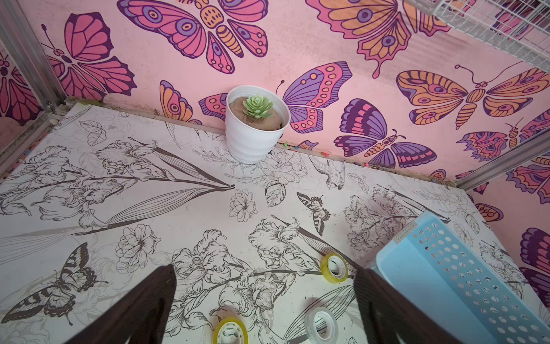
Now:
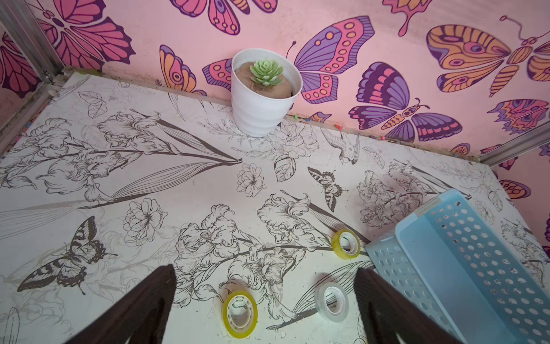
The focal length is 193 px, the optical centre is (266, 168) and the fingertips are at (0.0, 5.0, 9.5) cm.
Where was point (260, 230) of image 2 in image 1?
[251, 255]
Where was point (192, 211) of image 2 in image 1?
[184, 236]
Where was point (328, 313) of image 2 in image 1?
[318, 339]
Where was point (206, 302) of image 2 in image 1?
[196, 330]
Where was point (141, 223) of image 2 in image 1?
[133, 249]
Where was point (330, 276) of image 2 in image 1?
[319, 301]
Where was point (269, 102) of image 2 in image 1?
[260, 133]
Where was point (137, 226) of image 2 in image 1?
[129, 252]
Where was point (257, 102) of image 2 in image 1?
[249, 133]
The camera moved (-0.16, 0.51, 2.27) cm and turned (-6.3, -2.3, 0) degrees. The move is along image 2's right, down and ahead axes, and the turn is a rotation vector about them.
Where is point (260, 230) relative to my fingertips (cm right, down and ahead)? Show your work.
Same point in image 1: (251, 255)
Lens distortion: small
With the camera's turn undone = (251, 255) rotated by (6.3, 2.3, 0) degrees = (259, 230)
Disparity in x = 259 - 260 = -1 px, too small to triangulate
Depth ~ 32.1 cm
Right of the camera ~ -0.9 cm
Down from the camera ~ 9.7 cm
Offset = (right, down, depth) - fingertips = (-0.9, 9.7, 32.1) - (0.0, 5.0, 9.5) = (-0.9, 4.7, 22.6) cm
Between the fingers? no
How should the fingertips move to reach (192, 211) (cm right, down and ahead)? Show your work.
Same point in image 1: (184, 236)
Lens distortion: small
With the camera's turn undone = (184, 236) rotated by (6.3, 2.3, 0) degrees = (195, 212)
Disparity in x = 195 - 192 = 3 px, too small to triangulate
Depth ~ 30.8 cm
Right of the camera ~ -11.8 cm
Down from the camera ~ 6.4 cm
Offset = (right, down, depth) - fingertips = (-11.8, 6.4, 30.8) - (0.0, 5.0, 9.5) = (-11.8, 1.4, 21.3) cm
Between the fingers? no
